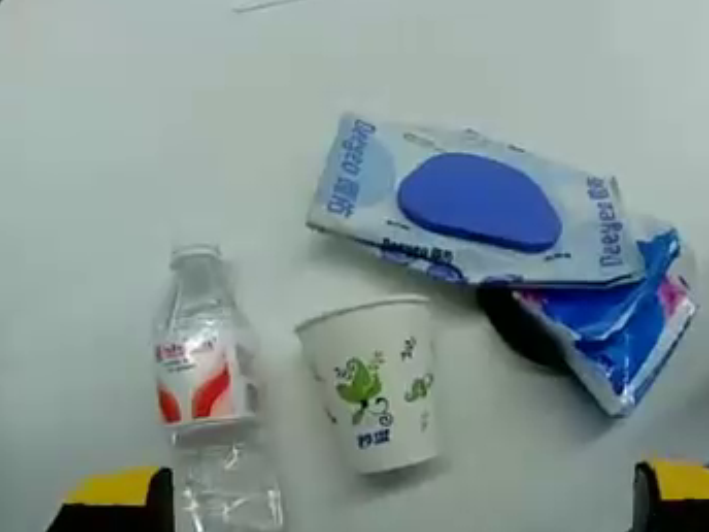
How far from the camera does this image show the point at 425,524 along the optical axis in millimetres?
219

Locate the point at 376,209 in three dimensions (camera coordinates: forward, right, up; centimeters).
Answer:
(26.7, 1.3, 3.5)

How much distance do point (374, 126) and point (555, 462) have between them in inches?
10.30

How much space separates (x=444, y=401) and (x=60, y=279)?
0.957 feet

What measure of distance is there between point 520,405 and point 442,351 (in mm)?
61

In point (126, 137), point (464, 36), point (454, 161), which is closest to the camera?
point (454, 161)

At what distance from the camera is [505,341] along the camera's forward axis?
263 mm

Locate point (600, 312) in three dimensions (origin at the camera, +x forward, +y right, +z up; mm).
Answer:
(233, 149, -28)

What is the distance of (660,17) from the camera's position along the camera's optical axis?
1.499 ft

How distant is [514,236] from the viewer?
26.1 cm

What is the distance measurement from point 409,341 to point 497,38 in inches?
13.79

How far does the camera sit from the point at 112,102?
35.0cm

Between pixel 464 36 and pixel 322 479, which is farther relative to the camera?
pixel 464 36

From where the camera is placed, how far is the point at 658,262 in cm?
23.7

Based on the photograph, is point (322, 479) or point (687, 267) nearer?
point (322, 479)

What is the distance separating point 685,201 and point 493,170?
21.0 cm

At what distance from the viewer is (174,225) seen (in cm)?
29.6

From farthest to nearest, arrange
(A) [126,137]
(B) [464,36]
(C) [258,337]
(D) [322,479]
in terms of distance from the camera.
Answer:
(B) [464,36], (A) [126,137], (C) [258,337], (D) [322,479]

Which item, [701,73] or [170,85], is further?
[701,73]

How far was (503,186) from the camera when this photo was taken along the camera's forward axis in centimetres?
28.3

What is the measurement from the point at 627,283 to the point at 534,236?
0.229ft

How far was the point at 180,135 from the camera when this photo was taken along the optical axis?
33.0 centimetres

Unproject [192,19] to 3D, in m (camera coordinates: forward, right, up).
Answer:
(0.398, -0.184, 0.268)
